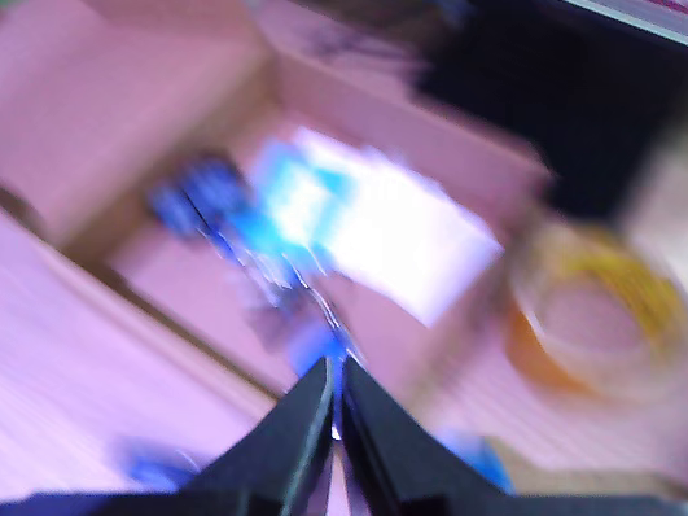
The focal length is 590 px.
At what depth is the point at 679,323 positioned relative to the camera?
30.8 centimetres

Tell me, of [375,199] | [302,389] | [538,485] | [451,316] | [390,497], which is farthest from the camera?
[375,199]

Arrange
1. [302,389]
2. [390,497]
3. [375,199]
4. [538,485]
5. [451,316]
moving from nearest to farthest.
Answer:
[390,497] → [302,389] → [538,485] → [451,316] → [375,199]

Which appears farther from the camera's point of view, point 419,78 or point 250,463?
point 419,78

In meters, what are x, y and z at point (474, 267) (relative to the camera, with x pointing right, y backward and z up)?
(0.081, -0.368, -0.006)

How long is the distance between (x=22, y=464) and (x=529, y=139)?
1.203 ft

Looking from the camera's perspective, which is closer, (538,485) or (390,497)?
(390,497)

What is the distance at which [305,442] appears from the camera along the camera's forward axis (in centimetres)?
9.2

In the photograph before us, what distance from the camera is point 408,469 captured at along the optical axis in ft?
0.278

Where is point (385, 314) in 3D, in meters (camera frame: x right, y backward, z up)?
(0.025, -0.352, -0.034)

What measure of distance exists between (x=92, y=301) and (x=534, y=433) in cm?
26.7

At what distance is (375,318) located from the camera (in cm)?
35.1

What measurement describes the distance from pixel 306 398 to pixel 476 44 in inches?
16.40

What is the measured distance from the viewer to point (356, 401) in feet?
0.353

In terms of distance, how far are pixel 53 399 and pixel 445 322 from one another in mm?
226

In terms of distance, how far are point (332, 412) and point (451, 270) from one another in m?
0.265

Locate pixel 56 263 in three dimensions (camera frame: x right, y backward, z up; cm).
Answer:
(-15.4, -31.3, -0.3)

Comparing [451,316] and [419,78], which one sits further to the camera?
[419,78]

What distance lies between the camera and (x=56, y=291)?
361mm

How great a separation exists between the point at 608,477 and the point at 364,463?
0.868ft

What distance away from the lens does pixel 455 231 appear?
381 mm

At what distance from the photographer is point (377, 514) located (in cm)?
8.8

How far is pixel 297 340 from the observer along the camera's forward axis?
342 millimetres
